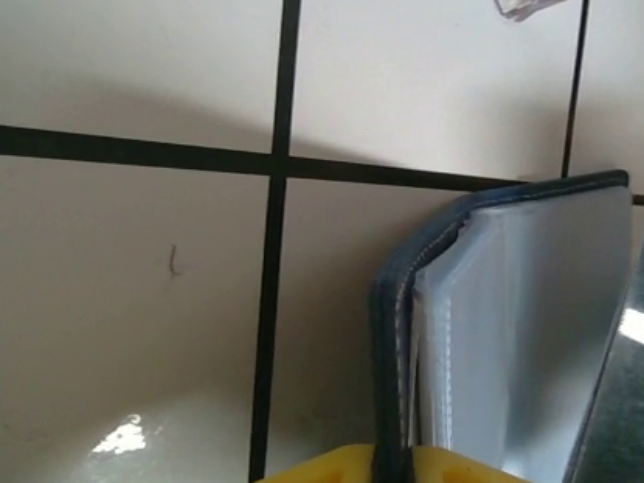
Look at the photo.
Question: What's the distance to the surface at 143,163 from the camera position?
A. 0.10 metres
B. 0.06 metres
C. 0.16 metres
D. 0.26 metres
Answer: A

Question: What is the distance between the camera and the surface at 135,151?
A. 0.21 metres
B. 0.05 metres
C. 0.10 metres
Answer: C

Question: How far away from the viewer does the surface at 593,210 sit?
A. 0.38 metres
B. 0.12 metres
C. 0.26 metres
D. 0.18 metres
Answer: D

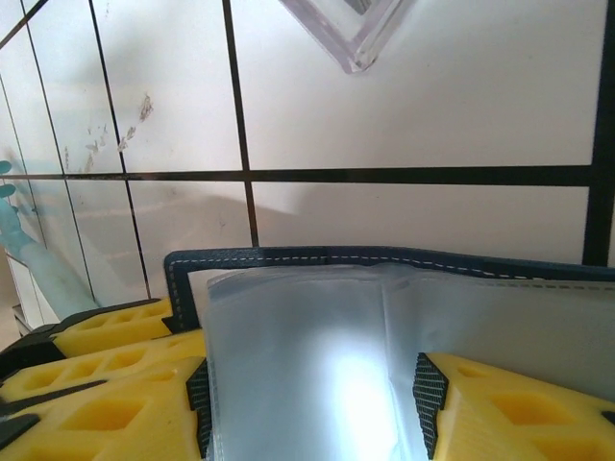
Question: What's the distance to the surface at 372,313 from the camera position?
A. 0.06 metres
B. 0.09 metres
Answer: B

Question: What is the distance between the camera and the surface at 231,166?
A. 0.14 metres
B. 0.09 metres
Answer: A

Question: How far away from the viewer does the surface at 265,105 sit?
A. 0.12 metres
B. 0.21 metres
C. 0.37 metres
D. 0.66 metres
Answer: A

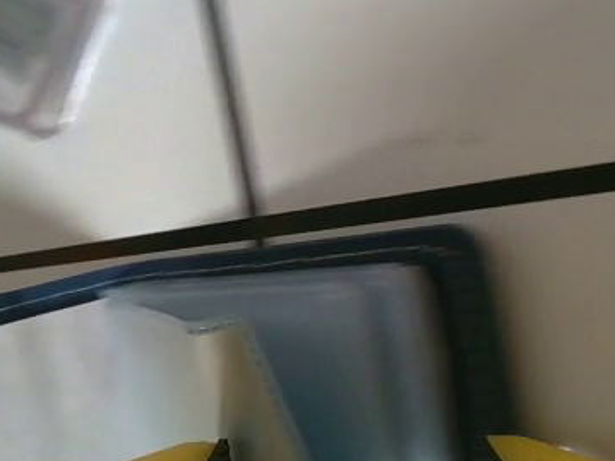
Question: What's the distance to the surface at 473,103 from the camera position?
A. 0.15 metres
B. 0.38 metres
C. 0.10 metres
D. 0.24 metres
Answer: C

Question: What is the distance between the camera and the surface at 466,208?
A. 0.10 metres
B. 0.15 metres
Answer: A

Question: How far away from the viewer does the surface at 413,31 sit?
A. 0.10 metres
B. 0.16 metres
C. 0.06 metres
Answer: A

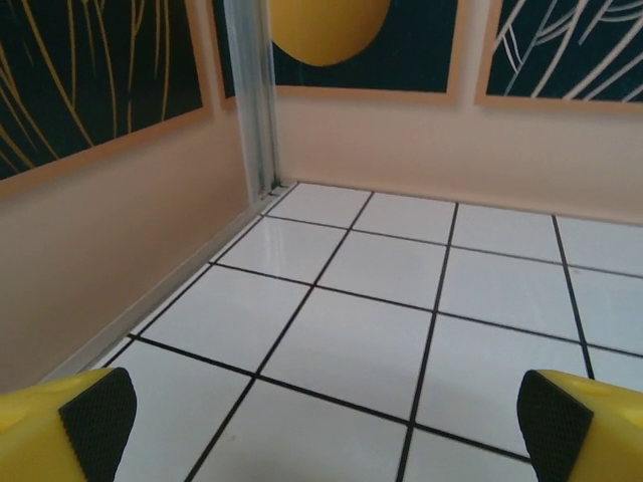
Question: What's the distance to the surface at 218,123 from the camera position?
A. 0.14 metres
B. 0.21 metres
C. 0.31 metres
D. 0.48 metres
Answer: D

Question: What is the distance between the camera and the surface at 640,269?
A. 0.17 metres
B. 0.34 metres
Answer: B

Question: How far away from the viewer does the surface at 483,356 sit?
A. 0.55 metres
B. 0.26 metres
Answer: B

